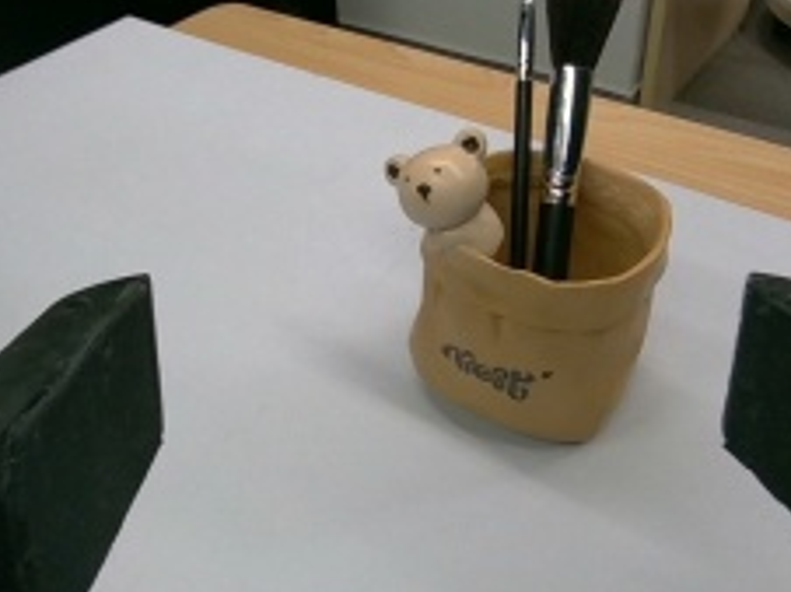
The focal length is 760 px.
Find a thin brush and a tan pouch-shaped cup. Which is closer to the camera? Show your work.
Thin brush: at (523, 120), depth ≈ 26.3 cm
Tan pouch-shaped cup: at (523, 341), depth ≈ 23.5 cm
Comparison: 23.5 < 26.3
Answer: tan pouch-shaped cup
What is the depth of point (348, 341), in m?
0.313
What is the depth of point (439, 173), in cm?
22.2
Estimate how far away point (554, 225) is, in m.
0.248
